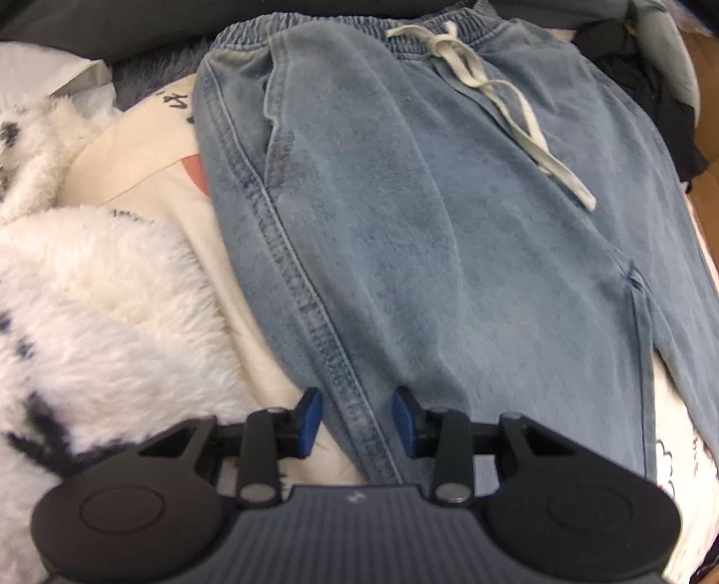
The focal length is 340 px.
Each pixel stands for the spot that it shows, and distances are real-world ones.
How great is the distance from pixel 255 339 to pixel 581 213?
0.239 metres

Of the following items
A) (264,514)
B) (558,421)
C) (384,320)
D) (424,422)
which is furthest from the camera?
(558,421)

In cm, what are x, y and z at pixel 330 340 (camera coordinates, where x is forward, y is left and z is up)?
(14.5, 1.3, -0.9)

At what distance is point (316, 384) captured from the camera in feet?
0.477

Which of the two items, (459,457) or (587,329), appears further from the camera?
(587,329)

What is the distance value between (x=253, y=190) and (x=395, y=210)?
70mm

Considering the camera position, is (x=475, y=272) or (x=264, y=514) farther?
(x=475, y=272)

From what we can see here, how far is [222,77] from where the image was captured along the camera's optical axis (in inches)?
6.20

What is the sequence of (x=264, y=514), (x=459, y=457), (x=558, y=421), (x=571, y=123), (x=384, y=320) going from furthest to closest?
(x=571, y=123) → (x=558, y=421) → (x=384, y=320) → (x=459, y=457) → (x=264, y=514)

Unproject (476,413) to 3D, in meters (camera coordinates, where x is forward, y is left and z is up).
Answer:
(0.163, -0.060, -0.048)

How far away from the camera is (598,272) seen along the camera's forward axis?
202mm

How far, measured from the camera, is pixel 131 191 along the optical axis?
14.9 centimetres

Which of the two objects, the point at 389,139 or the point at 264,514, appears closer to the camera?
the point at 264,514

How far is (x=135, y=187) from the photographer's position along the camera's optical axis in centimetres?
15.0

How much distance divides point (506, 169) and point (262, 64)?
176mm

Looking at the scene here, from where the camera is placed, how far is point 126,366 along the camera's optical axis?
0.245 ft

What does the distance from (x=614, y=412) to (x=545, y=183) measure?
0.582 ft

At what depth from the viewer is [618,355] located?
0.200m

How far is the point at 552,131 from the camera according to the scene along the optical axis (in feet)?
0.713

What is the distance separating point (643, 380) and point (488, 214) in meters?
0.192

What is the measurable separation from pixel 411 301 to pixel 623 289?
191 mm

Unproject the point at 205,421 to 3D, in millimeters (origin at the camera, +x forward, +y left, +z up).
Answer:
(88, 45, -30)

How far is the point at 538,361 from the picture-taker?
0.180 meters
